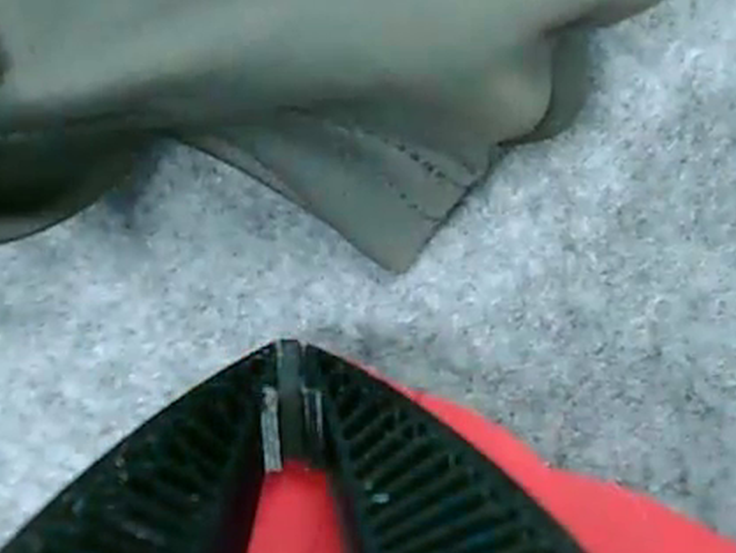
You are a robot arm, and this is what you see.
<question>How far away does the spot at (664, 125) sit from the point where this was shot? (Unit: centimetres) Leave out the unit.</question>
<answer>13.3</answer>
<question>Depth estimate for the spot at (305, 99), please. (Unit: centimetres) Leave out the unit.</question>
<answer>9.4</answer>
<question>Can you tell how far the spot at (187, 78) is from the camera? (Unit: centimetres) Leave out the unit.</question>
<answer>8.7</answer>
